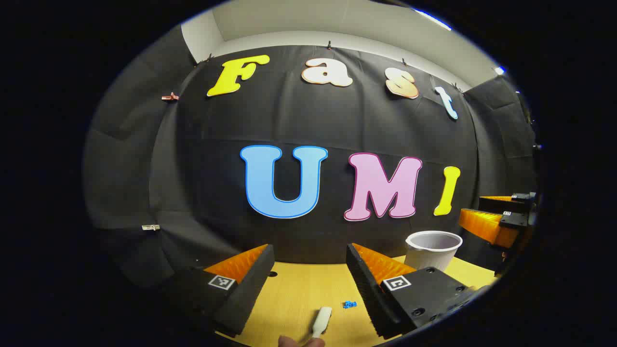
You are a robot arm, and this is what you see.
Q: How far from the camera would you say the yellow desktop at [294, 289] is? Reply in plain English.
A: The camera is 41.3 cm from the yellow desktop at [294, 289].
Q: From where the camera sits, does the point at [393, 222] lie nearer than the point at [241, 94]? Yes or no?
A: No.
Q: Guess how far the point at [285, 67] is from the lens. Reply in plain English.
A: Depth: 46.8 cm.
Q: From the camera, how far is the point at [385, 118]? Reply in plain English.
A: The point at [385, 118] sits about 49.7 cm away.
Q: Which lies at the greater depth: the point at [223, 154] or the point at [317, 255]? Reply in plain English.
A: Looks like the point at [317, 255].
